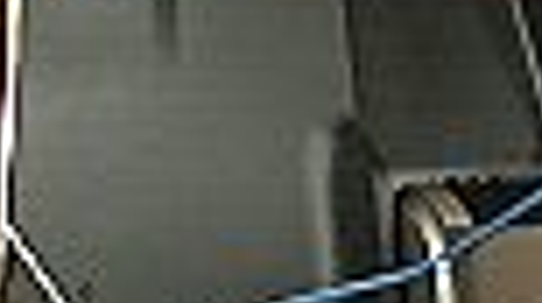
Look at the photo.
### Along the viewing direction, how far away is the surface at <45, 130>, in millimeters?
415 mm.

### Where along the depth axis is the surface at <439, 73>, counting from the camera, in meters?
0.505 m.

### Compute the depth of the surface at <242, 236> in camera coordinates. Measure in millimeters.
425 mm.

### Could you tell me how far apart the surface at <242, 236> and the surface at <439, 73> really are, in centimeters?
21.0 cm.

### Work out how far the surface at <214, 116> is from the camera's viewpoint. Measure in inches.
17.1 in.

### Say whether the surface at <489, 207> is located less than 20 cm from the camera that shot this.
No.

